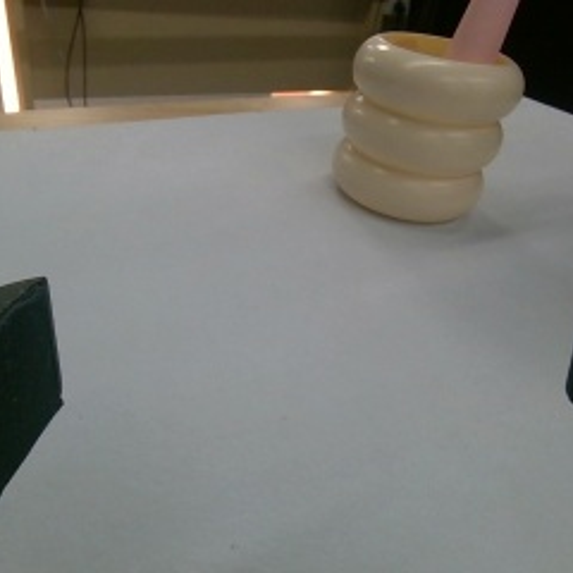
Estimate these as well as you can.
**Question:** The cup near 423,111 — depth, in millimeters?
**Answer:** 295 mm.

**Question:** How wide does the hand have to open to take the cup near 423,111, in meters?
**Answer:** 0.098 m.

